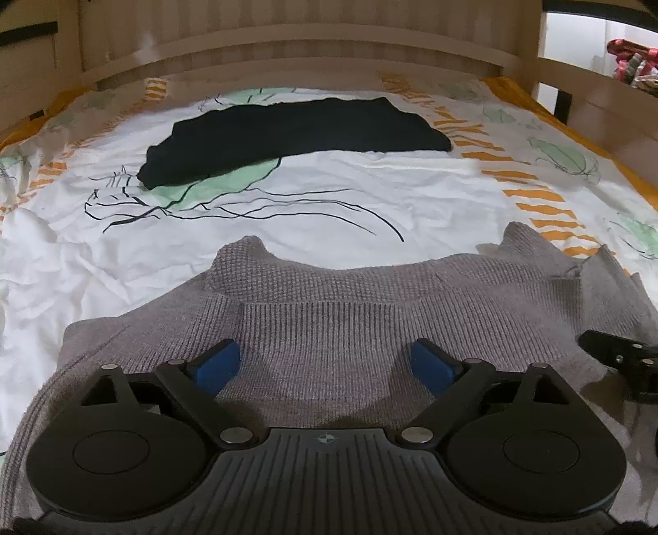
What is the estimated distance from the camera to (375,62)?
888mm

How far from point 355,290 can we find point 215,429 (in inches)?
4.05

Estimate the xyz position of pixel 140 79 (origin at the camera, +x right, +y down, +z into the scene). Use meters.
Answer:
(-0.727, -0.769, 0.854)

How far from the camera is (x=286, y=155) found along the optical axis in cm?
36.4

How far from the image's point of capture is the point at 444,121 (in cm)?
51.1

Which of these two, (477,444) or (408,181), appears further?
(408,181)

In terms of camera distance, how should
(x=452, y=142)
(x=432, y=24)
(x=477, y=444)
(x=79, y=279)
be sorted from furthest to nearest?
(x=432, y=24)
(x=452, y=142)
(x=79, y=279)
(x=477, y=444)

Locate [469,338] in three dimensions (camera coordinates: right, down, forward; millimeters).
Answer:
(69, 31, 134)

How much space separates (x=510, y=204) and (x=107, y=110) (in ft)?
3.544

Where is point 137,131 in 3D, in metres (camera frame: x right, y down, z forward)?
(-0.415, -0.318, 0.528)

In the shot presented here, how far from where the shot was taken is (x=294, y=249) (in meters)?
0.229

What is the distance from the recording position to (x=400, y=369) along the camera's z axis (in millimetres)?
129

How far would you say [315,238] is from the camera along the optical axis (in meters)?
0.238

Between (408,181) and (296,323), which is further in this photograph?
(408,181)

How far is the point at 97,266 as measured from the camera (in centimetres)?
21.5

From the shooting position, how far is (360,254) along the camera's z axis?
22.0 cm

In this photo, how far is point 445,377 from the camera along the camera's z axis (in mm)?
97

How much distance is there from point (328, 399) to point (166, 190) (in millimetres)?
315

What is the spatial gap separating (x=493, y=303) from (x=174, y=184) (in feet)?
1.167

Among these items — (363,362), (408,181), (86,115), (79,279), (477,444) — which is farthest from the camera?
(86,115)

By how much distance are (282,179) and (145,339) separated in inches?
9.61

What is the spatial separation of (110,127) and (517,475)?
0.928 m

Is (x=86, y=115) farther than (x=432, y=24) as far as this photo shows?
No
